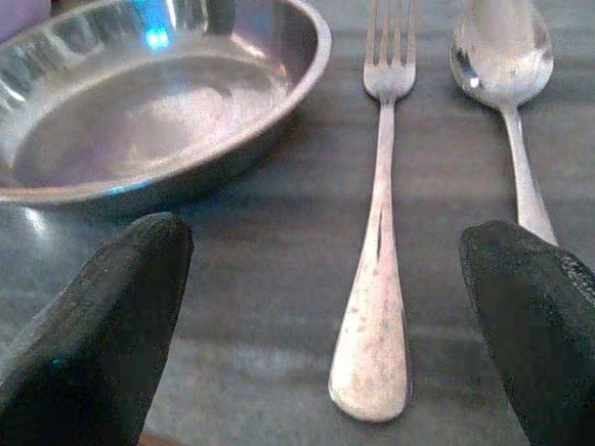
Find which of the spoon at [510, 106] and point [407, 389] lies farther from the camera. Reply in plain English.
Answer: The spoon at [510, 106] is deeper.
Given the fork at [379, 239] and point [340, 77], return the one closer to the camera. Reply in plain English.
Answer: It looks like the fork at [379, 239] is nearer.
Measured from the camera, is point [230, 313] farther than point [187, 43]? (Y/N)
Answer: N
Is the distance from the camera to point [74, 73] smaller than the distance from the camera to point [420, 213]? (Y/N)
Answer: N
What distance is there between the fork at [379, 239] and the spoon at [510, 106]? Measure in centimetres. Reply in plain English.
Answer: My estimate is 8.4 centimeters.
